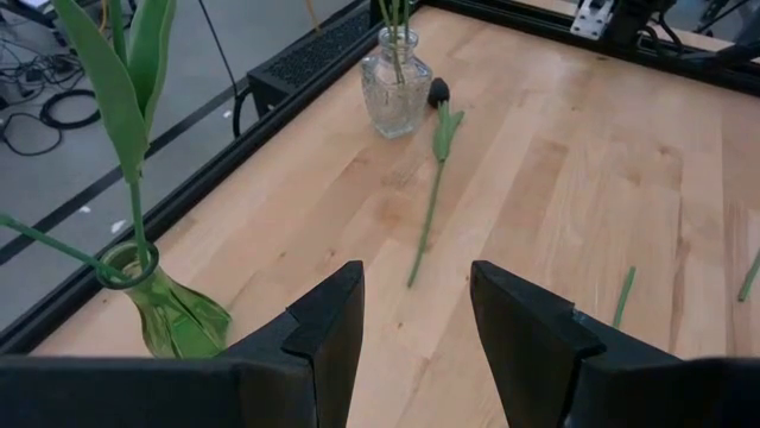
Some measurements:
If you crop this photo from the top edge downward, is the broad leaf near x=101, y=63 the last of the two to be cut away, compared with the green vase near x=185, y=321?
no

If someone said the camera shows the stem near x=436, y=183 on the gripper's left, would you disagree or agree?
disagree

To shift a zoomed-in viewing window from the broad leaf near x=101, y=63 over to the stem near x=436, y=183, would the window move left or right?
right

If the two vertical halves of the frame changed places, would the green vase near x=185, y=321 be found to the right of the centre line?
yes

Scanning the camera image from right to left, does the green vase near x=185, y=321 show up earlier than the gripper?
no

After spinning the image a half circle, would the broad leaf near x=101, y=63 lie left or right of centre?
right

